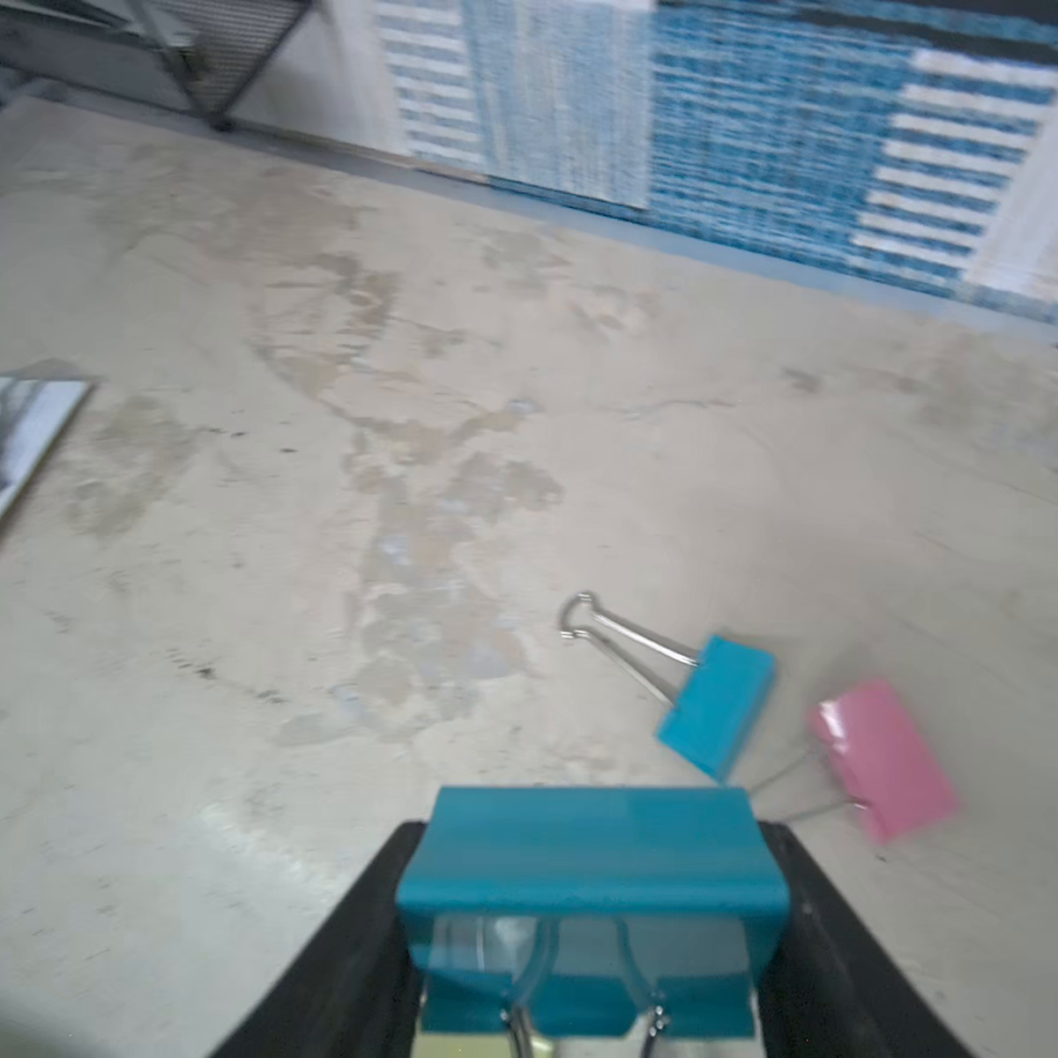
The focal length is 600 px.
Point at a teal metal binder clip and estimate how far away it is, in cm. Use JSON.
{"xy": [712, 714], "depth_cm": 24.5}
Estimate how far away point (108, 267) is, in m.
0.427
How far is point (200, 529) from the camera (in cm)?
32.1
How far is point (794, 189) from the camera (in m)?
0.377
